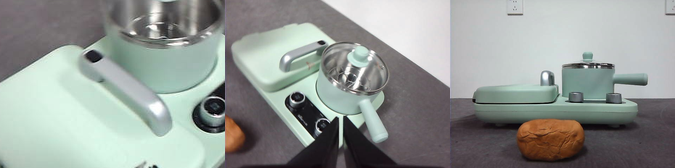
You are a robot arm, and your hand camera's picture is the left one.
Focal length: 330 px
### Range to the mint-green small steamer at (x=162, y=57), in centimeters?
About 37.9 cm.

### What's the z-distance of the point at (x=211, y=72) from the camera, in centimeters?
About 44.4 cm.

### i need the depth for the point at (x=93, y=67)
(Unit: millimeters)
About 387 mm.

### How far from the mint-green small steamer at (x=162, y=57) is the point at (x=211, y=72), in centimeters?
About 10.1 cm.

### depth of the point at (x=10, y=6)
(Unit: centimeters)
About 70.2 cm.

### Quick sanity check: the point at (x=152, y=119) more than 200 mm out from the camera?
Yep.

